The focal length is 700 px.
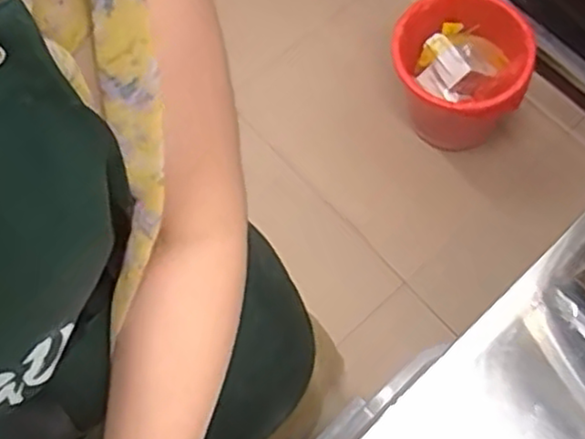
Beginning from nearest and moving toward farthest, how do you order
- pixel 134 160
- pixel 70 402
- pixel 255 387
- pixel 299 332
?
pixel 134 160 → pixel 70 402 → pixel 255 387 → pixel 299 332

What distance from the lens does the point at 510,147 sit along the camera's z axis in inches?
63.24

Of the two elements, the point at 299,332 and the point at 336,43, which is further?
the point at 336,43

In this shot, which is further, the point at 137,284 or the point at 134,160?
the point at 137,284

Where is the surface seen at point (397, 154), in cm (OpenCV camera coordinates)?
(23.7, -14.4, 153.6)

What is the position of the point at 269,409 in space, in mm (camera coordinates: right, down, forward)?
(-21, 198, 751)

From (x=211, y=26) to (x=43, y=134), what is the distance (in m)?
0.105

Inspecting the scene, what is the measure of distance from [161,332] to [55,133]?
16.0cm

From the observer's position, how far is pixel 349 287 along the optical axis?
1.467 metres

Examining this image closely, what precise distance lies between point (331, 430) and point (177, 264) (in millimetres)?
559

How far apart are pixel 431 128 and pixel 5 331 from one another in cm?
131.9

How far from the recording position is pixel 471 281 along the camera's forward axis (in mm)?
1357

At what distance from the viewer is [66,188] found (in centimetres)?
27.4

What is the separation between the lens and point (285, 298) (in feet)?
2.475

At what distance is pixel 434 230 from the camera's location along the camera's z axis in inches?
57.00

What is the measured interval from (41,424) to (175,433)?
0.235 feet

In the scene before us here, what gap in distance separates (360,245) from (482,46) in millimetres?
487

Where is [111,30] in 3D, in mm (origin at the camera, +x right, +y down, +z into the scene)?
(-65, -70, 266)

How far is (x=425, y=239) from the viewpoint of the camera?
57.02 inches

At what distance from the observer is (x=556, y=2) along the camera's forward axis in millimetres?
1323

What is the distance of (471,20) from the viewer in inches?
53.34

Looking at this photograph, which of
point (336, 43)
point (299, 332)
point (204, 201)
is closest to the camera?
point (204, 201)
